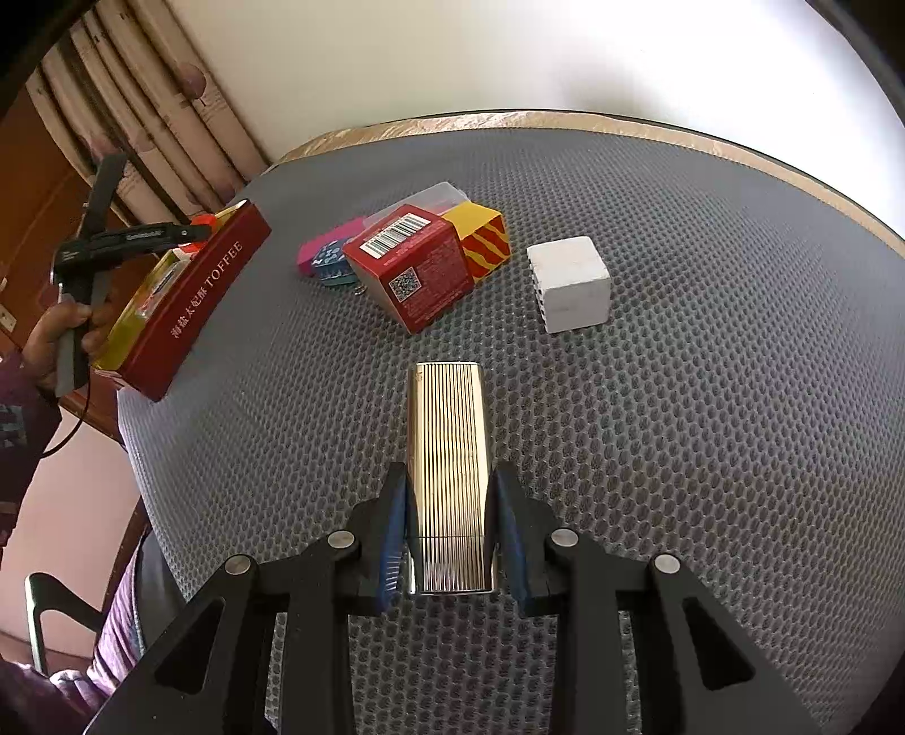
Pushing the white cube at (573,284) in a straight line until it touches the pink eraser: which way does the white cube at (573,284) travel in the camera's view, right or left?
Left
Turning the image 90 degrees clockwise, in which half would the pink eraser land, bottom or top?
Top
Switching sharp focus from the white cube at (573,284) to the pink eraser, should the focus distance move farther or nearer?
Farther
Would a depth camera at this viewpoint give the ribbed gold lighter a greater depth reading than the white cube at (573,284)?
No
